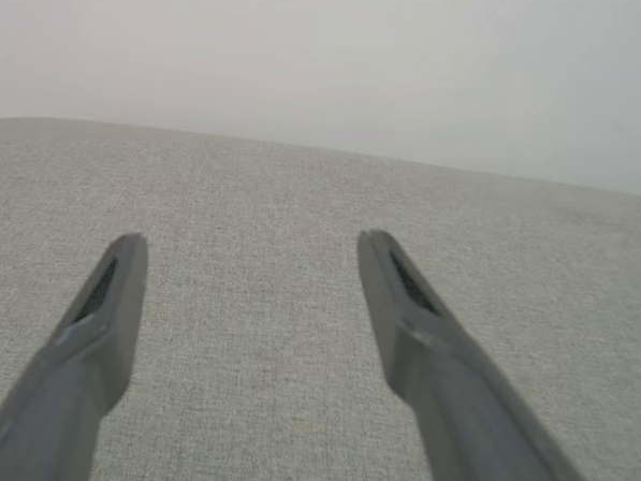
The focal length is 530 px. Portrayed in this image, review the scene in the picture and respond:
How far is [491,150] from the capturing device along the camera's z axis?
712 mm

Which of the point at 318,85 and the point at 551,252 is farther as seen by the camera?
the point at 318,85

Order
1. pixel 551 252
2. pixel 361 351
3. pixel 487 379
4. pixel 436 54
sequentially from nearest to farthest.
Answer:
pixel 487 379 → pixel 361 351 → pixel 551 252 → pixel 436 54

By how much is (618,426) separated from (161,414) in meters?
0.219

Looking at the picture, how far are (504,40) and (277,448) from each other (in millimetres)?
560

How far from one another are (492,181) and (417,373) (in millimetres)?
448

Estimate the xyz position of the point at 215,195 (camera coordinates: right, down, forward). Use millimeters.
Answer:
(-78, -34, 392)

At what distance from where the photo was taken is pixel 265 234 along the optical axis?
0.357 m

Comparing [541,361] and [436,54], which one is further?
[436,54]

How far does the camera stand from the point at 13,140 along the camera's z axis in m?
0.434

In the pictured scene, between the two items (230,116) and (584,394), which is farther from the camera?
(230,116)

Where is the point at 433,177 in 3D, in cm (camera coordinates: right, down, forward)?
(10.0, -5.7, 48.3)

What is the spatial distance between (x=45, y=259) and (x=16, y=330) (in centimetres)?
5.7

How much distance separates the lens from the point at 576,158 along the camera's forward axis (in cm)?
73.1

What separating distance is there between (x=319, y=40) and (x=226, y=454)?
49.8cm

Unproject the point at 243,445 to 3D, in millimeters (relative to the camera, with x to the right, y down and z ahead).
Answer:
(-34, 88, 240)

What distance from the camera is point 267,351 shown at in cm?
27.9

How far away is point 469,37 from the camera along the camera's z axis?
0.623 meters

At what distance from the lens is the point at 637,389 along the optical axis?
1.004 feet

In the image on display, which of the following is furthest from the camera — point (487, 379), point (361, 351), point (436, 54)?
point (436, 54)

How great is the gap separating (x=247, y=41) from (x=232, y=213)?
0.314m

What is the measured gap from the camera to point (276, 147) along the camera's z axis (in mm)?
487

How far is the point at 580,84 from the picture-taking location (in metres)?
0.671
